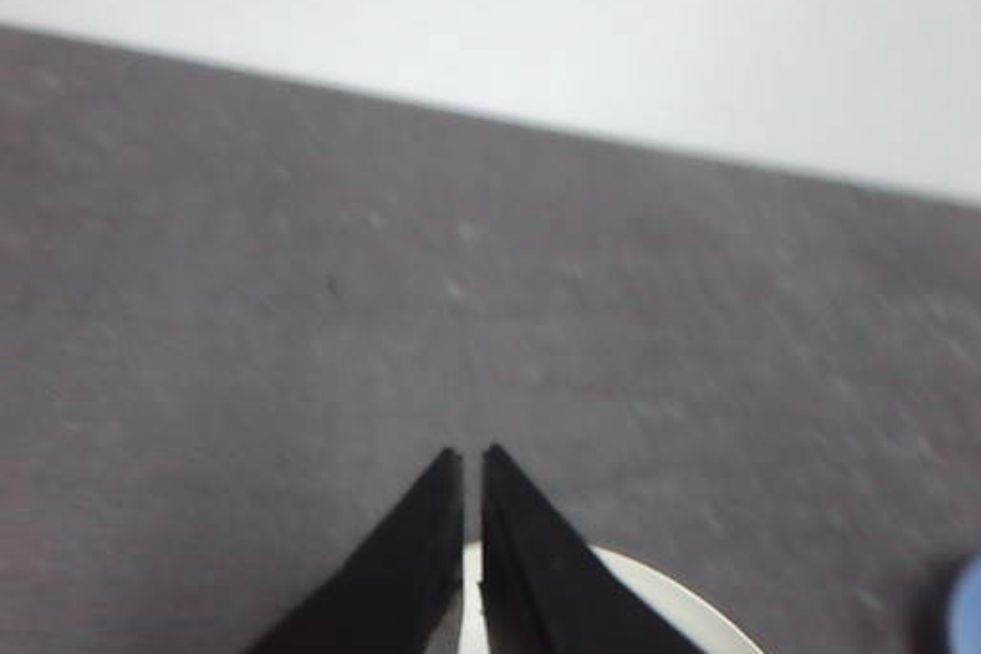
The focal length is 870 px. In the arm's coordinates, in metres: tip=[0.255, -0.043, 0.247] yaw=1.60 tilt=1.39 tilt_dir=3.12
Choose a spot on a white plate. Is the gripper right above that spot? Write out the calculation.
White plate: at (702, 624)
Spot straight below the gripper: below the picture
Gap right in the picture: about 0.153 m
Gap up in the picture: about 0.153 m
Picture right, in the arm's axes = (cos(yaw), sin(yaw)) = (cos(1.60), sin(1.60)) = (-0.029, 1.000)
Picture up, in the arm's axes = (-sin(yaw), cos(yaw)) = (-1.000, -0.029)
Move = gap right * picture right + gap up * picture up = 0.153 * (-0.029, 1.000) + 0.153 * (-1.000, -0.029) = (-0.157, 0.149) m
New position = tip + move = (0.255, -0.043) + (-0.157, 0.149) = (0.098, 0.106) m
Distance to move = sqrt((-0.157)^2 + 0.149^2) = 0.216 m
Lined up (within 0.02 m)? 0.216 >= 0.02, so no
